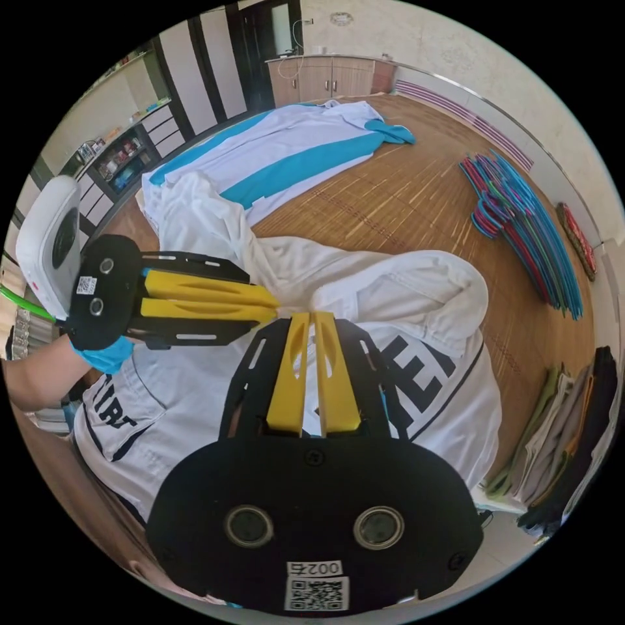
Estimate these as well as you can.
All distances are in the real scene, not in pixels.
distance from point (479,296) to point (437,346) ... 10.8 cm.
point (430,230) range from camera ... 28.8 cm.
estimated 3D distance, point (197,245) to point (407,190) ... 44.0 cm.
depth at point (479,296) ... 21.0 cm.
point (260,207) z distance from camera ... 29.0 cm.
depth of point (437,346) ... 22.0 cm.
